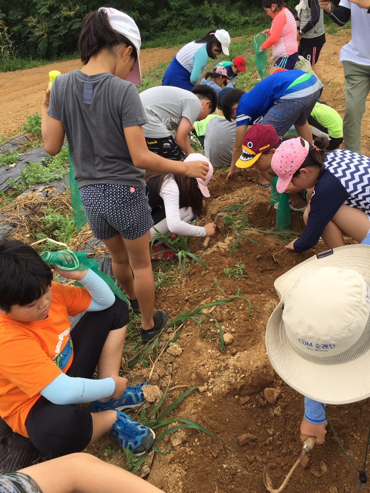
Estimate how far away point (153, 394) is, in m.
1.939
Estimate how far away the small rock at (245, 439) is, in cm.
169.1
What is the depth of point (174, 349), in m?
2.135
